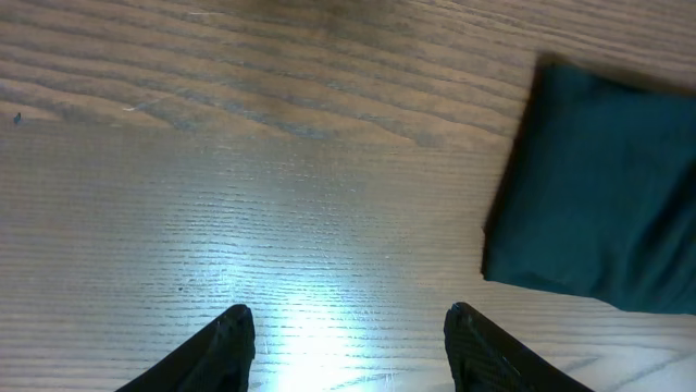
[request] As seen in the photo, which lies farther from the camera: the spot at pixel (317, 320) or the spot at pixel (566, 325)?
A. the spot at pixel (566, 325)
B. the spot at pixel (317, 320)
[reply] A. the spot at pixel (566, 325)
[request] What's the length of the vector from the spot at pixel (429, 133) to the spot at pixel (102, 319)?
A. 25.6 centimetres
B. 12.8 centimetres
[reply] A. 25.6 centimetres
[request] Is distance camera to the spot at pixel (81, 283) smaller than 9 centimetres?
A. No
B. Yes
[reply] A. No
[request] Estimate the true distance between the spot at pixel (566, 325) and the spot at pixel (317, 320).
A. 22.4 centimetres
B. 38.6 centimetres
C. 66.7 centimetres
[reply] A. 22.4 centimetres
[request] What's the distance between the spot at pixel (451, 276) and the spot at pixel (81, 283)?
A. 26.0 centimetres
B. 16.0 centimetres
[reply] A. 26.0 centimetres
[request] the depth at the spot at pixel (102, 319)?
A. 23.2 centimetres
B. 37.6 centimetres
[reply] A. 23.2 centimetres
